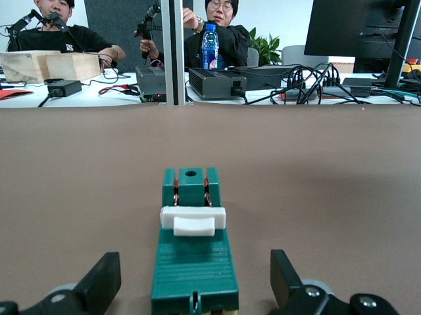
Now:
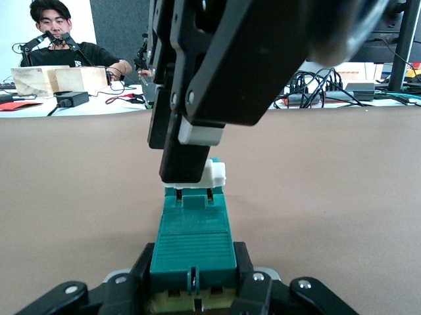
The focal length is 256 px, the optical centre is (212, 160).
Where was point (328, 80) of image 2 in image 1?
[326, 75]
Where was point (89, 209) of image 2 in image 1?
[85, 215]
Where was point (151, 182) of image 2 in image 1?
[149, 186]
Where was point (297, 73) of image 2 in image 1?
[294, 68]
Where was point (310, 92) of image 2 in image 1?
[307, 88]
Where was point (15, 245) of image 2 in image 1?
[9, 256]
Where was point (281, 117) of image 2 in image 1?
[278, 113]
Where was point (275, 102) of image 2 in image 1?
[272, 97]
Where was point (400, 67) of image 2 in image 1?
[398, 63]
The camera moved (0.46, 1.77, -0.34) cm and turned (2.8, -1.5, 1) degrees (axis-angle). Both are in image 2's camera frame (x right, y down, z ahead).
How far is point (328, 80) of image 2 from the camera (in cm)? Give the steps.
In image 1: (326, 75)
Lens distortion: small
With the camera's turn undone = (326, 75) rotated by (-2.8, 1.5, -1) degrees = (331, 86)
Parallax in y = 86 - 80 = 6 px, too small to triangulate
Depth by eye ≈ 70.5 cm
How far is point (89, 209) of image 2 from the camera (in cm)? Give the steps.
In image 1: (85, 215)
Lens distortion: small
With the camera's turn undone = (85, 215) rotated by (-2.8, 1.5, -1) degrees = (93, 230)
Parallax in y = 230 - 209 = 21 px
Pixels from centre = 230 - 160 = 70 px
Depth = (focal length * move down - pixels from centre * move ahead) / parallax = (256 * 1.77 - 70 * (-0.34)) / 21 = (453.12 - (-23.8)) / 21 = 476.92 / 21 = 22.7 cm
